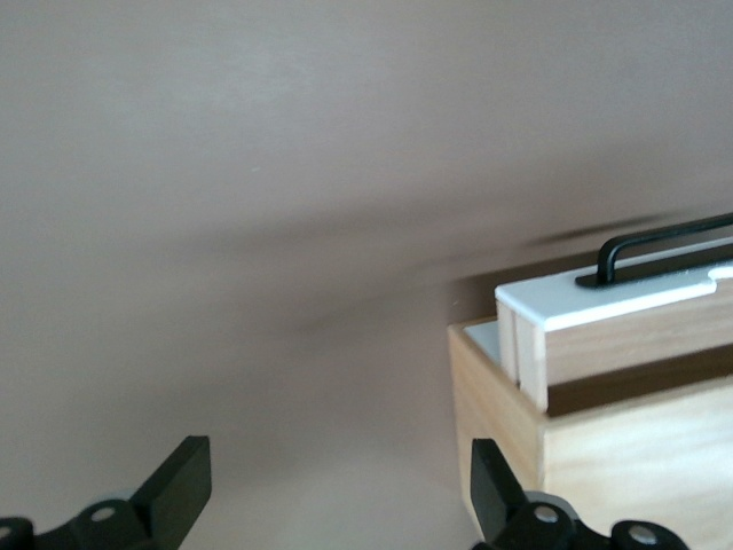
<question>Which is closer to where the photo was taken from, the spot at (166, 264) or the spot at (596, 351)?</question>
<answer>Comparing the spot at (166, 264) and the spot at (596, 351), the smaller distance from the camera belongs to the spot at (596, 351).</answer>
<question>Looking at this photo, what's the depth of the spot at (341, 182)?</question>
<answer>The spot at (341, 182) sits 44.6cm from the camera.</answer>
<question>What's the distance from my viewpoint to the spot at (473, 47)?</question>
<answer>Seen from the camera, the spot at (473, 47) lies at a depth of 43.0cm.</answer>
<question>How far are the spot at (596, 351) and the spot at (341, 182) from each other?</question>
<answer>From the spot at (596, 351) to the spot at (341, 182) it is 27.8cm.</answer>
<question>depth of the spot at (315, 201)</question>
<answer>As far as I can tell, the spot at (315, 201) is 44.6cm from the camera.</answer>
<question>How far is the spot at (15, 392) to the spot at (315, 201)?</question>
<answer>The vector from the spot at (15, 392) to the spot at (315, 201) has a length of 36.2cm.</answer>
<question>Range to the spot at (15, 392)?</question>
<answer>The distance between the lens and the spot at (15, 392) is 44.8cm.</answer>
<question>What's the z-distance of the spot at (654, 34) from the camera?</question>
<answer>The camera depth at the spot at (654, 34) is 45.9cm.</answer>
